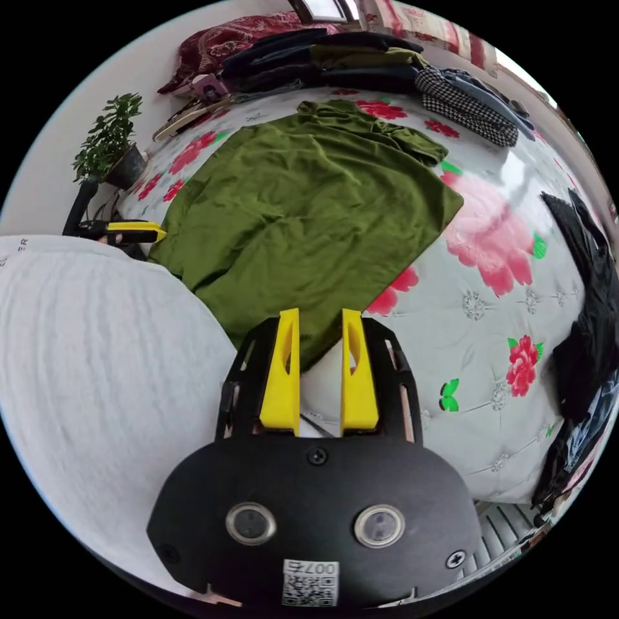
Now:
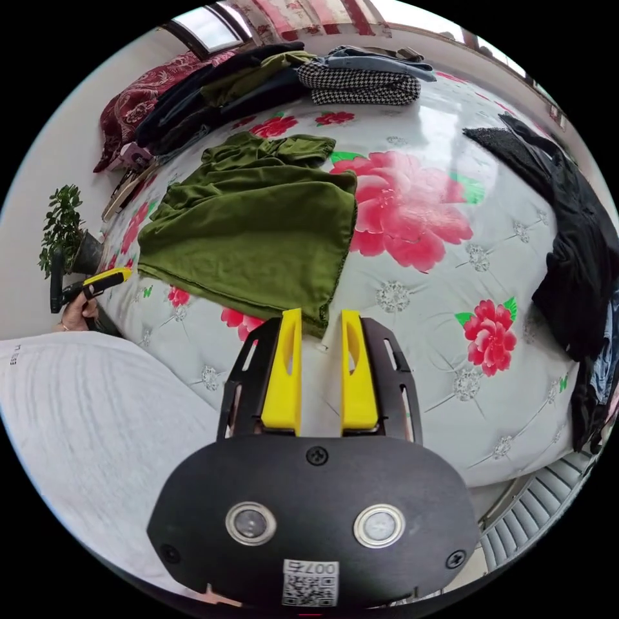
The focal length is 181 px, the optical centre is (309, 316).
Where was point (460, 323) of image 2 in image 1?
[509, 346]
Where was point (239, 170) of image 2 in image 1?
[348, 134]
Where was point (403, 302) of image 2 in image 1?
[479, 314]
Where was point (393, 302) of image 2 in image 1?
[473, 310]
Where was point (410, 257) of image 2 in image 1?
[490, 280]
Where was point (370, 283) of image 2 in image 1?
[460, 287]
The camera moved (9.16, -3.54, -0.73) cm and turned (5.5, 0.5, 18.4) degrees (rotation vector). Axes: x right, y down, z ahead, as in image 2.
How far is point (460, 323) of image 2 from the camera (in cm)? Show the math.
Same point in image 1: (509, 346)
Lens distortion: too large to triangulate
Depth ≈ 14.4 cm
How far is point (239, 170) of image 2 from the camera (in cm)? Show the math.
Same point in image 1: (348, 134)
Lens distortion: too large to triangulate
Depth ≈ 24.3 cm
